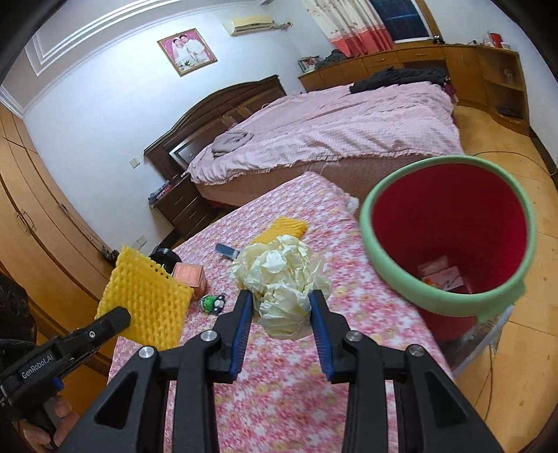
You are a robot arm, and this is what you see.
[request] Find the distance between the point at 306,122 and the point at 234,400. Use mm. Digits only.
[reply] 1322
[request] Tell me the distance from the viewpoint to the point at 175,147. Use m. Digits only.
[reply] 1.874
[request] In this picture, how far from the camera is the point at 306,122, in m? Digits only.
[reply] 1.135
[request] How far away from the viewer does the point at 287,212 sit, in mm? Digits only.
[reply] 388
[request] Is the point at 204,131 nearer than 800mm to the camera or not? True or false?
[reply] false
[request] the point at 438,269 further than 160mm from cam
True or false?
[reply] true
